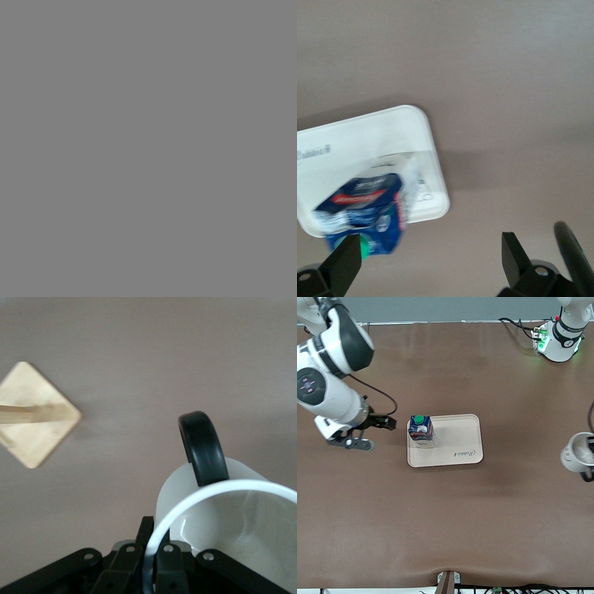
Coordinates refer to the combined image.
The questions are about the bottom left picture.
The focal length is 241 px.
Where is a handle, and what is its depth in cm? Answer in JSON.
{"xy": [202, 446], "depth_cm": 11.7}
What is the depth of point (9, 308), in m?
0.469
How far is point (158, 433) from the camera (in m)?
0.486
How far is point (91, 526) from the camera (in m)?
0.515
